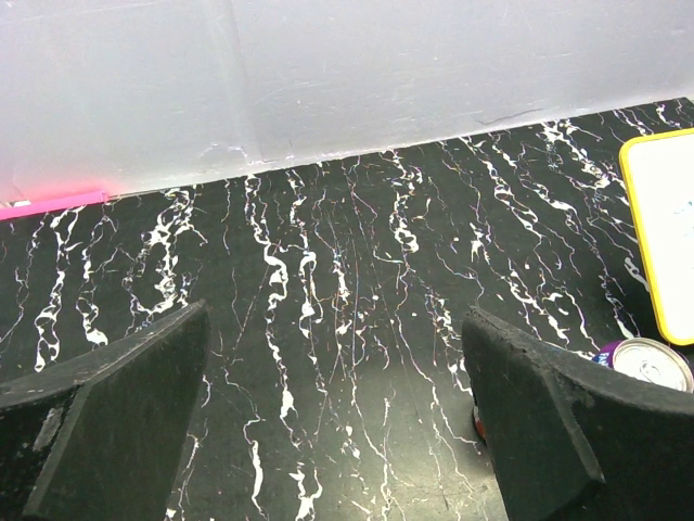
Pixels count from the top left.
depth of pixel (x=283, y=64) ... 0.54 meters
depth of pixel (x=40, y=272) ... 0.54 meters
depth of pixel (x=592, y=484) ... 0.07 meters
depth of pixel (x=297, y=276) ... 0.52 meters
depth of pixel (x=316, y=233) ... 0.56 meters
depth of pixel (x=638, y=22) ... 0.59 meters
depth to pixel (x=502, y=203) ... 0.57 meters
